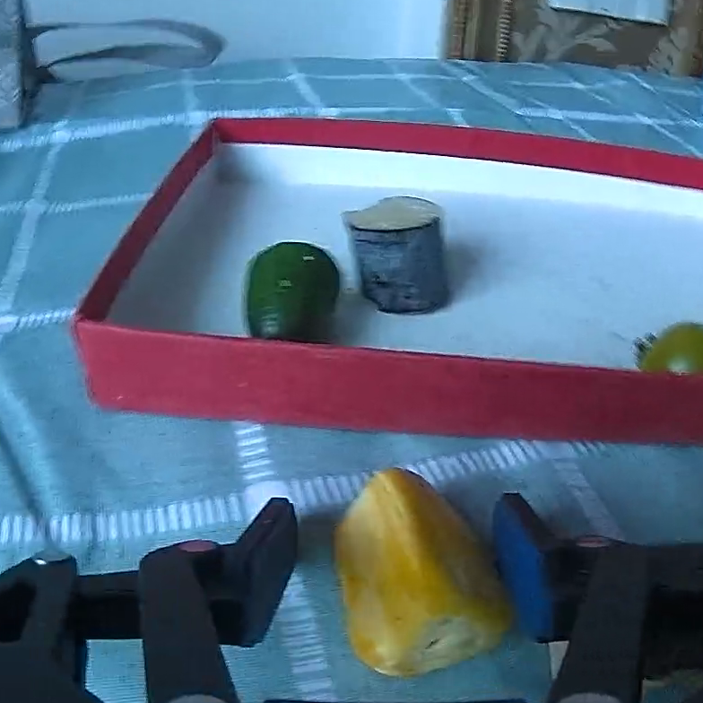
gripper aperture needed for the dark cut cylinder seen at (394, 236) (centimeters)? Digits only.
3.3
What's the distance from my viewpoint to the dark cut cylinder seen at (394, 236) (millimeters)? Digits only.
232
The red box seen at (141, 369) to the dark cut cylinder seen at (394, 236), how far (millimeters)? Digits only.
98
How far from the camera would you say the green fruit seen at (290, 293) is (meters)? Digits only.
0.211
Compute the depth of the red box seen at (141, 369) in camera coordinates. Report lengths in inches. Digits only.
7.3
